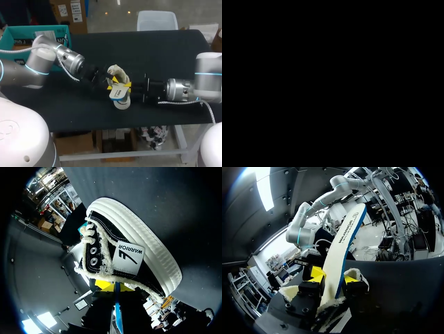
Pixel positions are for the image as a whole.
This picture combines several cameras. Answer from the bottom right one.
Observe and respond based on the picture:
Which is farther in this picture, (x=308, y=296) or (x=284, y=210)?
(x=284, y=210)

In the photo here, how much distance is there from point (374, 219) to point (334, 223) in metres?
2.402

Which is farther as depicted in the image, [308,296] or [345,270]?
[345,270]

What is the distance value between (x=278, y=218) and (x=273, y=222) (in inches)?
15.31

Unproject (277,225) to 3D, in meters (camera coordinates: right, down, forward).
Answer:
(-3.420, -1.438, 3.344)

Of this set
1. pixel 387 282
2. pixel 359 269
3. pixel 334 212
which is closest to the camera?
pixel 387 282

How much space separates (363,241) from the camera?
7.519ft

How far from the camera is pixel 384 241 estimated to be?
2.942ft

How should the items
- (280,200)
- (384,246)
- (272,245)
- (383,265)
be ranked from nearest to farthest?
(383,265), (384,246), (280,200), (272,245)

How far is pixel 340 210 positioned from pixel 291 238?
19.249 feet

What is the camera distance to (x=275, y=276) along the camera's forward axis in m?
2.903

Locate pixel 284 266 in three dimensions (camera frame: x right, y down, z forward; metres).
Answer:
(-2.863, 1.001, 3.431)

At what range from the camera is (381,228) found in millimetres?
2222

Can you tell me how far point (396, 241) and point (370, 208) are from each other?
8.436 feet

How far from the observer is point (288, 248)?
3888 millimetres

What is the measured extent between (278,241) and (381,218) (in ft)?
16.241

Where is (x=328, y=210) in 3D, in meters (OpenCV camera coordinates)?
(-0.115, -0.769, 1.323)

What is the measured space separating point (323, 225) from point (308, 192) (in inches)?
127.96

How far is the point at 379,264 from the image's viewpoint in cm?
18.0

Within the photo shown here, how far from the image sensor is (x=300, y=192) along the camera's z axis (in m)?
2.539

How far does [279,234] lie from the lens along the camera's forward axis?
3554 mm

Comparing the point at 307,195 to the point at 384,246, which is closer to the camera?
the point at 384,246

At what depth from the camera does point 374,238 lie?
2006 millimetres
